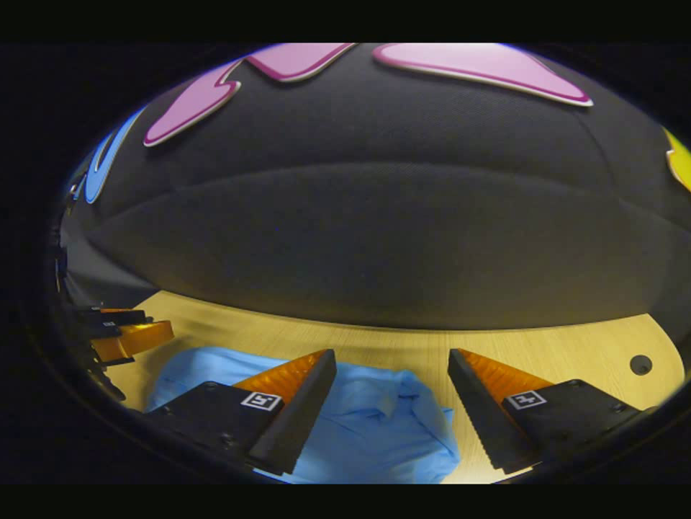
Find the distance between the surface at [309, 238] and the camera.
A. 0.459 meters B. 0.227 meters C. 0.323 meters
B.
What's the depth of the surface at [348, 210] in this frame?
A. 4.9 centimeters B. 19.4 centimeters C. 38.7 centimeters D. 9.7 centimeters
B.
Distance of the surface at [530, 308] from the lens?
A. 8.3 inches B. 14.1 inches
A.
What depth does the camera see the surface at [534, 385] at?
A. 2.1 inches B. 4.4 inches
A.
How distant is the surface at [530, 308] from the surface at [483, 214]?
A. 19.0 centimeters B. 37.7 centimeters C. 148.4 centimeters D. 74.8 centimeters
A.
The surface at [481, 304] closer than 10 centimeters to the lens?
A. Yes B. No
B.
